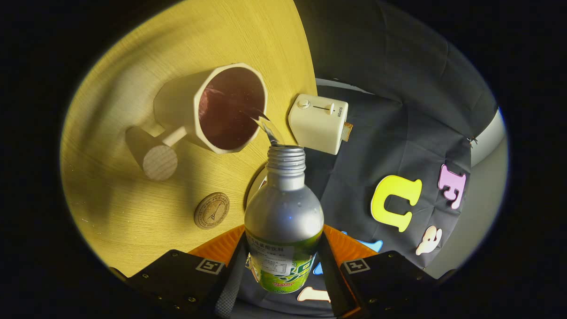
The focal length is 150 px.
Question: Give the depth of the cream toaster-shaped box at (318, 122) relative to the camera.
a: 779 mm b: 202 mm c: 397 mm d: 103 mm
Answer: c

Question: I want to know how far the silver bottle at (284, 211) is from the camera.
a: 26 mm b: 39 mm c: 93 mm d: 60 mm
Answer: c

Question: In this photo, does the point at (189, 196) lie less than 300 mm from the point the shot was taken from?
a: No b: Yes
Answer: b

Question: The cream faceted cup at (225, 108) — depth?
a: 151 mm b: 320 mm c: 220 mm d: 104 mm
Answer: a

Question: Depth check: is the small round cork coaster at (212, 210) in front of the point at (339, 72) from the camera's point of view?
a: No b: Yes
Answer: b

